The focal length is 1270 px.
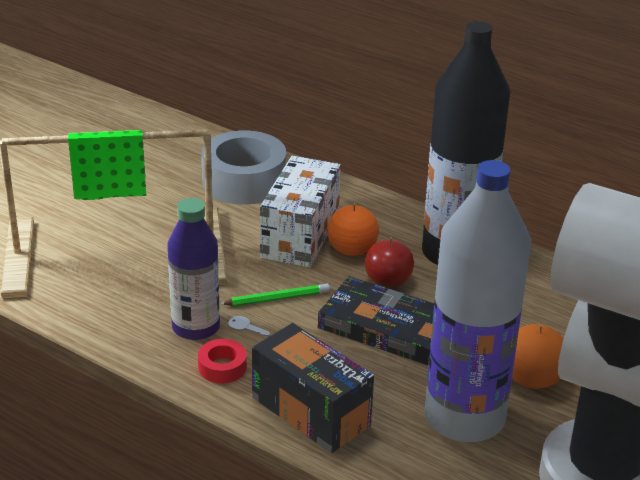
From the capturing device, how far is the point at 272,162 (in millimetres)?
1703

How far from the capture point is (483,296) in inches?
48.47

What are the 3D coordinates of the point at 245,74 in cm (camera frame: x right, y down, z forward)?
(-21.0, -46.6, 358.4)

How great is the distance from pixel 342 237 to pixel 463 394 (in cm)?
34.0

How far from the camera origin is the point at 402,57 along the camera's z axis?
3694mm

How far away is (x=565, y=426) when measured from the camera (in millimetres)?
1313

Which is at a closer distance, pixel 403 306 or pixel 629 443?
pixel 629 443

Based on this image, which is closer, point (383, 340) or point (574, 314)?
point (574, 314)

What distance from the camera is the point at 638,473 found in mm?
1255

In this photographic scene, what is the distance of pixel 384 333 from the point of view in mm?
1447

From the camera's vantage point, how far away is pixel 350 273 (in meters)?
1.583

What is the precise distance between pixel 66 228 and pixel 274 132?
1.706 metres

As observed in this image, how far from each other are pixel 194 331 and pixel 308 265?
195mm

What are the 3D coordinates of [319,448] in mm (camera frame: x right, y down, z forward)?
(-1, 217, 1328)

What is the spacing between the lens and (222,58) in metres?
3.662

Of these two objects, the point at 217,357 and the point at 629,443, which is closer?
the point at 629,443

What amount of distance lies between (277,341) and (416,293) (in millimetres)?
258
